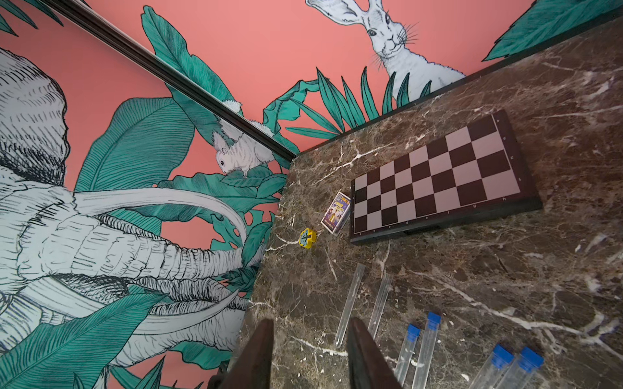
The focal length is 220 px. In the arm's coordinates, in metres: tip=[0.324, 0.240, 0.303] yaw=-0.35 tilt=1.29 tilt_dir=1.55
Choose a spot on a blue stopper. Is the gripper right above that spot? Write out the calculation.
Blue stopper: pixel (503, 357)
Spot straight below the gripper: (501, 365)
Offset right in the picture ≈ 0.004 m
Offset up in the picture ≈ 0.006 m
Picture right, in the arm's axes = (cos(yaw), sin(yaw)) = (cos(-0.35), sin(-0.35)) = (0.939, -0.343)
Picture up, in the arm's axes = (-sin(yaw), cos(yaw)) = (0.343, 0.939)
Move = offset right × picture right + offset up × picture up = 0.004 × (0.939, -0.343) + 0.006 × (0.343, 0.939) = (0.006, 0.004) m
Goal = tip + move = (0.324, 0.240) + (0.006, 0.004) = (0.330, 0.244) m
Distance to move = √(0.006² + 0.004²) = 0.007 m
Lined up (within 0.02 m)? 0.007 < 0.02, so yes
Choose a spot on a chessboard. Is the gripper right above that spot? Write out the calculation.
Chessboard: pixel (464, 180)
Spot straight below the gripper: (501, 365)
Offset right in the picture ≈ 0.054 m, ignoring height (the point only appears left of the landing spot because of the viewpoint)
Offset up in the picture ≈ 0.204 m
Picture right, in the arm's axes = (cos(yaw), sin(yaw)) = (cos(-0.35), sin(-0.35)) = (0.939, -0.343)
Picture up, in the arm's axes = (-sin(yaw), cos(yaw)) = (0.343, 0.939)
Move = offset right × picture right + offset up × picture up = 0.054 × (0.939, -0.343) + 0.204 × (0.343, 0.939) = (0.121, 0.173) m
Goal = tip + move = (0.324, 0.240) + (0.121, 0.173) = (0.445, 0.413) m
Distance to move = √(0.121² + 0.173²) = 0.211 m
Lined up (within 0.02 m)? 0.211 ≥ 0.02, so no
